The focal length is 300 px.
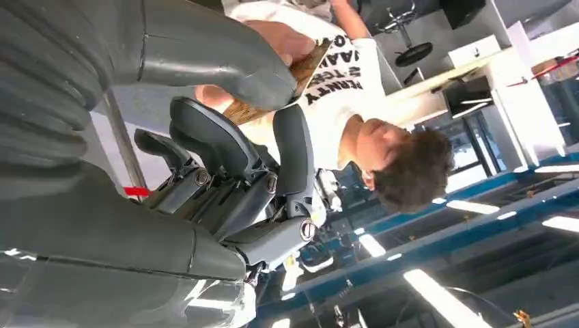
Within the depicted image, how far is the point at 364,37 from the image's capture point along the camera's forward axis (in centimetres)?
96.8

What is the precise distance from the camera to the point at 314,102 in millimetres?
893

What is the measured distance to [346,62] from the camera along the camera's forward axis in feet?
3.135

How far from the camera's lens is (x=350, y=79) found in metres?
0.958

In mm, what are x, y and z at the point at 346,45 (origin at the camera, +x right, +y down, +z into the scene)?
(182, -387, 945)

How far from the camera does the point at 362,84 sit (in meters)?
0.981

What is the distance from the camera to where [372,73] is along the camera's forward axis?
1.000m

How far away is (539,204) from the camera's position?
11.279 feet

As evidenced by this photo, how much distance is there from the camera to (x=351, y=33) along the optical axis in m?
0.954

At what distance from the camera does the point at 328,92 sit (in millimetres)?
911
